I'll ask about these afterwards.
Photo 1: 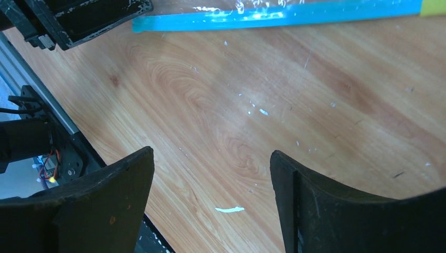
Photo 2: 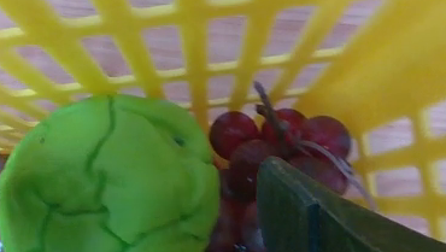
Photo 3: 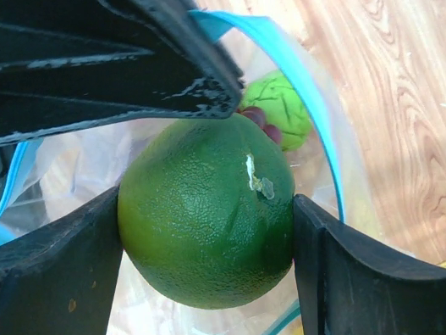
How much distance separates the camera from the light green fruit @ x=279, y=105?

0.33 m

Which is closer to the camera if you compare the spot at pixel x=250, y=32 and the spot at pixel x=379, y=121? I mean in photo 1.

the spot at pixel x=379, y=121

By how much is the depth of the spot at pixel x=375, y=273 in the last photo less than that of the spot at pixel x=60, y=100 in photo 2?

0.10 m

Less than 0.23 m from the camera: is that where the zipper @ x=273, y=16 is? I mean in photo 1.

yes

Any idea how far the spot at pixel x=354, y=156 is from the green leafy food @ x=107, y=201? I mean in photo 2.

0.10 m

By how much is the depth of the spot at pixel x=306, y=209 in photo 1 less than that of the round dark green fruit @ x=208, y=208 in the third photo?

0.03 m

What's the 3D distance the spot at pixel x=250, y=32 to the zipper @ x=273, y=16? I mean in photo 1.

0.02 m

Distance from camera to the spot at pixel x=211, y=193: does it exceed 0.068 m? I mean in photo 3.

yes

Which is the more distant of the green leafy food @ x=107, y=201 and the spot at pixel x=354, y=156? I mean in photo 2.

the spot at pixel x=354, y=156

